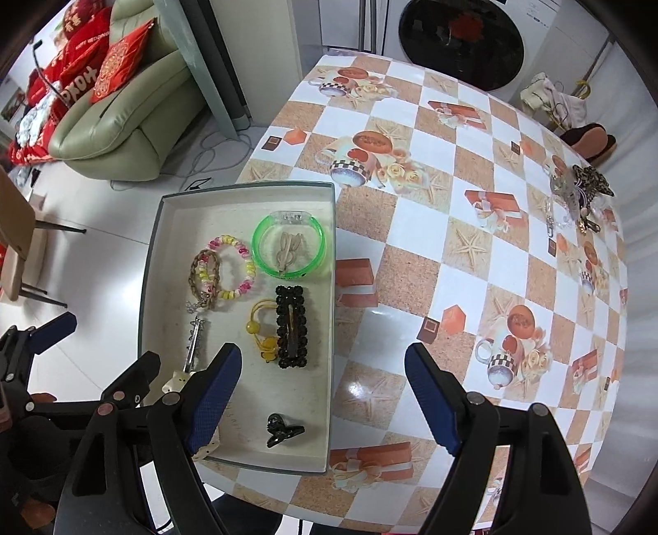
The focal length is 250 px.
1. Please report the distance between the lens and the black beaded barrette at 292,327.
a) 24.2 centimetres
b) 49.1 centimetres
a
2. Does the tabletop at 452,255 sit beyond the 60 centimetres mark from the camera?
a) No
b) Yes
a
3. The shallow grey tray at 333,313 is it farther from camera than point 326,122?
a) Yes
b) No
b
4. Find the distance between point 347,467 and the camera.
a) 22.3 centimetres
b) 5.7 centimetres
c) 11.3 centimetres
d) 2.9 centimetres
a
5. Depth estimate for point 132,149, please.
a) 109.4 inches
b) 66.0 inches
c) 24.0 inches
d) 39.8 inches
c
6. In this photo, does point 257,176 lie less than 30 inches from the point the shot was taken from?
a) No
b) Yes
b
